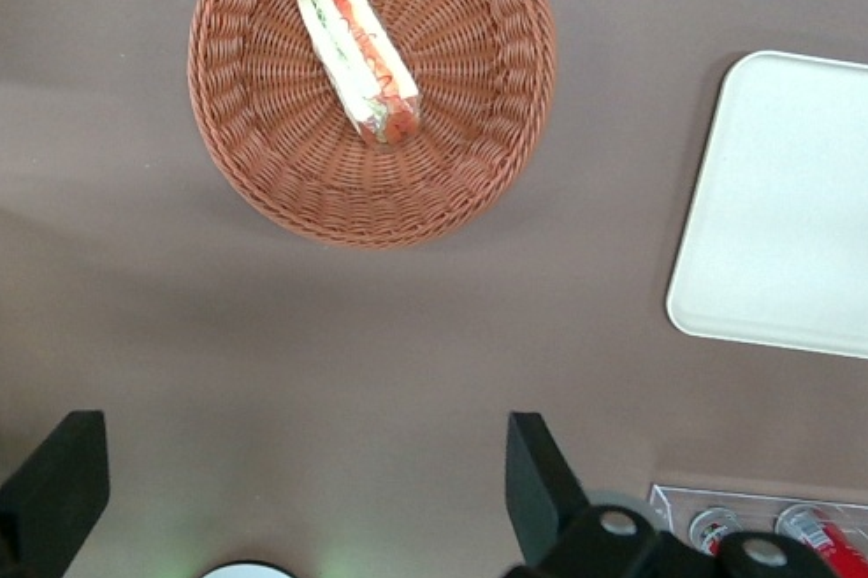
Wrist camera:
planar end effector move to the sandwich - Right by 1.3 cm, up by 10.2 cm.
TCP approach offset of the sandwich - 35.2 cm.
